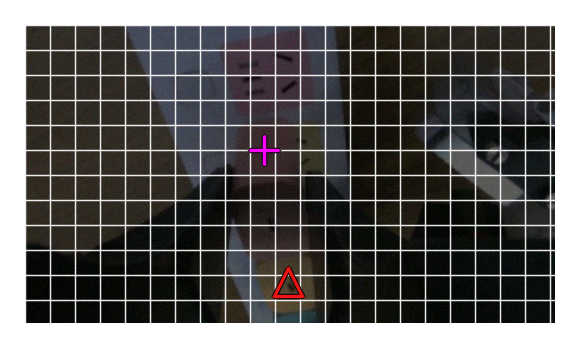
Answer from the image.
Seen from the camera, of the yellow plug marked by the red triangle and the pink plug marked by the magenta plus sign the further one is the yellow plug.
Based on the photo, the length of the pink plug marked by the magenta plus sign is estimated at 0.058 m.
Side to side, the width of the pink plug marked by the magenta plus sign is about 0.025 m.
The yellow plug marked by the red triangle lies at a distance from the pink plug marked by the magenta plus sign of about 0.066 m.
